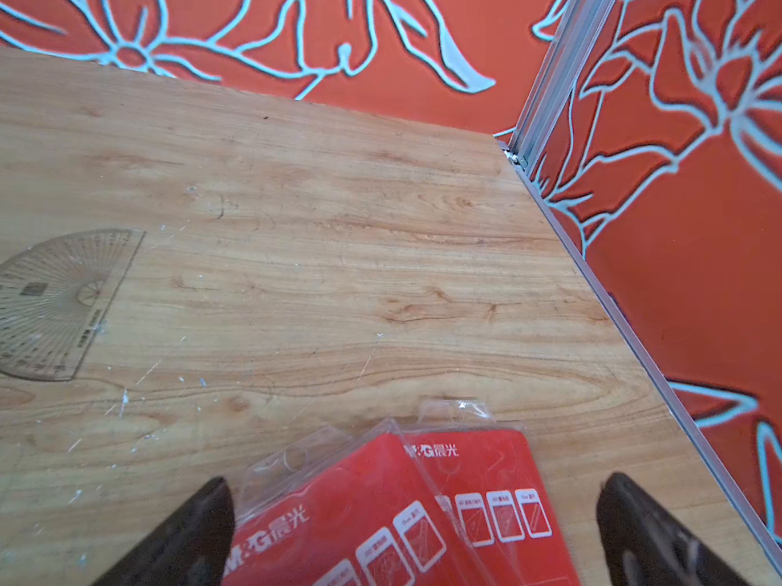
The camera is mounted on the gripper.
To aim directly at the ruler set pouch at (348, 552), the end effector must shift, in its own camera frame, down.
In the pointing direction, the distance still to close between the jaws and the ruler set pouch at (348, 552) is 1.9 centimetres.
